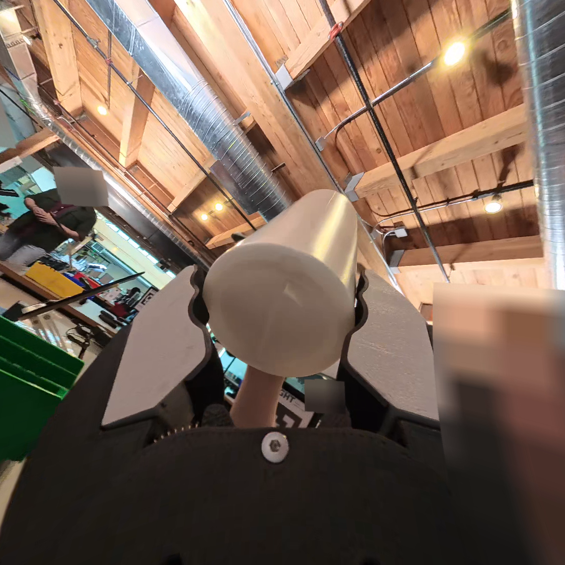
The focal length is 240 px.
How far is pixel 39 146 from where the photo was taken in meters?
4.641

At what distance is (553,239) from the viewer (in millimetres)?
1694

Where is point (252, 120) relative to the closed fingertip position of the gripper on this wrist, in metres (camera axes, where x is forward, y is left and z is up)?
(2.391, 0.318, 1.721)

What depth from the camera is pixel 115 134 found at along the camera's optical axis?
4987 mm

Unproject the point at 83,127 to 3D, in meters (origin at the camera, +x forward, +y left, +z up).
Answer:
(4.496, 3.781, 2.933)

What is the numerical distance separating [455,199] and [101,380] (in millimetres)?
3062

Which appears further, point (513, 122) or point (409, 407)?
point (513, 122)

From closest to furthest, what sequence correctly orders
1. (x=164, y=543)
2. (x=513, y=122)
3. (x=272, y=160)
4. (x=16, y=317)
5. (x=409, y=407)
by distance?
(x=164, y=543) → (x=409, y=407) → (x=16, y=317) → (x=513, y=122) → (x=272, y=160)

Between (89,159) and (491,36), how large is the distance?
6.301 meters

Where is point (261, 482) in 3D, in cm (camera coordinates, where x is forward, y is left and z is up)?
(4.5, 0.4, -3.8)

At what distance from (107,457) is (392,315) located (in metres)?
0.093

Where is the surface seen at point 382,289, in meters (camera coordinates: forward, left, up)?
(0.106, -0.045, -0.003)

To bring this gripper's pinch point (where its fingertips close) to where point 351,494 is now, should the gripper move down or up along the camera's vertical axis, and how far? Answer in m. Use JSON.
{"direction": "down", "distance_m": 0.047}

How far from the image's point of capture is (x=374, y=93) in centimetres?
209.6

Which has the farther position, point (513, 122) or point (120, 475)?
point (513, 122)

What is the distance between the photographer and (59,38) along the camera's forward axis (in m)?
3.322

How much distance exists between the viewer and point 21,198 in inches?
167.02

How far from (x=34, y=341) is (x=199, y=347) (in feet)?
1.834

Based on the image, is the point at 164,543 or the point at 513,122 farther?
the point at 513,122

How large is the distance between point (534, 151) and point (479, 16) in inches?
36.62

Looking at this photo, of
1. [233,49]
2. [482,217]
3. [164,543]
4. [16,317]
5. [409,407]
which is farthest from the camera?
[482,217]

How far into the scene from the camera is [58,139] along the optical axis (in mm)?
4853

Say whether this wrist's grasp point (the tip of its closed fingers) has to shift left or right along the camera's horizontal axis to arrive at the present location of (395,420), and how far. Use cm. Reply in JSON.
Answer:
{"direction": "right", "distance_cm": 3.0}

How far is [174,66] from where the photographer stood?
2.014 m

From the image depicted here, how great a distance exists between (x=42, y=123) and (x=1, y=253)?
4314mm

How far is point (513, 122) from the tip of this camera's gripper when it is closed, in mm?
2387

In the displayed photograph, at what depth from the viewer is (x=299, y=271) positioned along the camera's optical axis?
0.317ft
